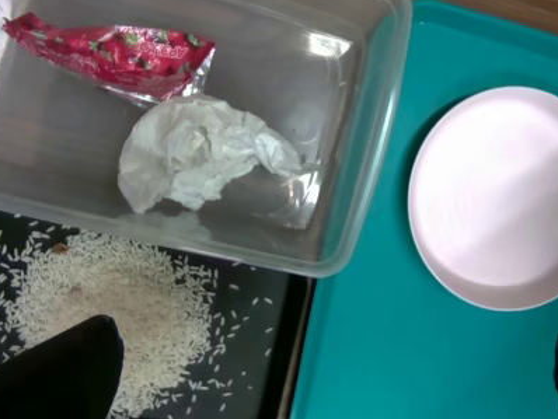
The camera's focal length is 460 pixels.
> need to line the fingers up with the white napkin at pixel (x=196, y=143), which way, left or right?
Should be left.
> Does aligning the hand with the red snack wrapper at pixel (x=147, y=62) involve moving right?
No
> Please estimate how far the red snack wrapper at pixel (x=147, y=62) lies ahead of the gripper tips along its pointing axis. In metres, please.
Still 0.259 m.
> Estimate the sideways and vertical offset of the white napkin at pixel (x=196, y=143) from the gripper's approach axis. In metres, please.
Move the gripper 0.103 m to the left and 0.047 m down.
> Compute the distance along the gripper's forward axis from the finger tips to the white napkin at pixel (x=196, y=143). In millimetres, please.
Approximately 231 mm.
